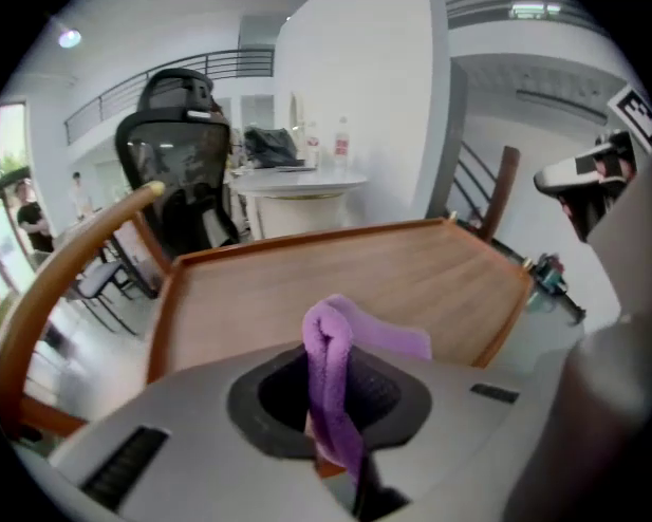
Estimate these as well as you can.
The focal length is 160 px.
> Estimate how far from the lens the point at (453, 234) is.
Its depth is about 35.2 cm.
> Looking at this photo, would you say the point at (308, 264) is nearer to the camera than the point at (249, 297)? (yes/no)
No.
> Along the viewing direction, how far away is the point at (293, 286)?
About 19.5 cm.
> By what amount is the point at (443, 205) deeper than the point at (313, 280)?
It's 37.3 cm farther away.
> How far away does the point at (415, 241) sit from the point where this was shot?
Looks like 30.2 cm.
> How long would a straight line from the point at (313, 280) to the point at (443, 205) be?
I get 69.5 cm.
